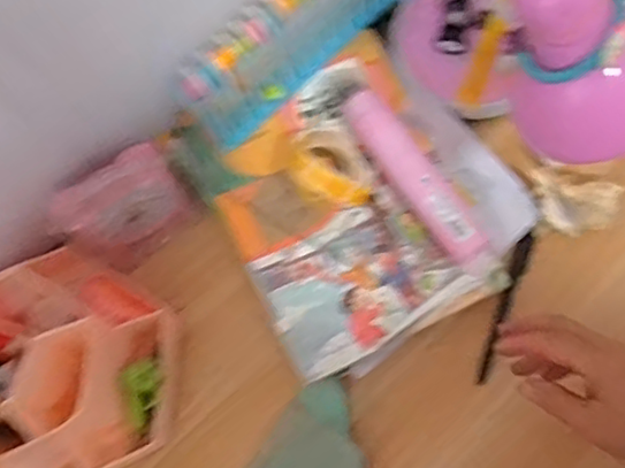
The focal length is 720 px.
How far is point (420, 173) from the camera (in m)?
0.577
